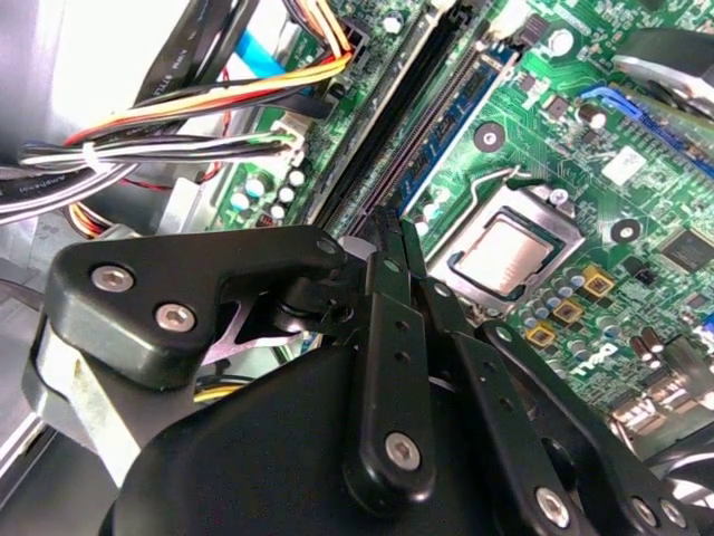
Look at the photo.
Of the point at x=194, y=197 and the point at x=112, y=448, the one farther from the camera is the point at x=194, y=197.
Of the point at x=451, y=361 and the point at x=377, y=220, the one farther from the camera is the point at x=377, y=220.
Of the point at x=229, y=292 and the point at x=637, y=84, the one farther from the camera is the point at x=637, y=84.
The camera is separated from the point at x=203, y=294 by 0.084 m.
A straight line from the point at x=194, y=197 to the point at x=377, y=220 would be 0.093 m long.
The distance of the point at x=637, y=84 from the point at x=112, y=448 is about 0.173 m.
The estimated distance from the point at x=229, y=292 to the point at x=203, y=294 is 0.012 m.
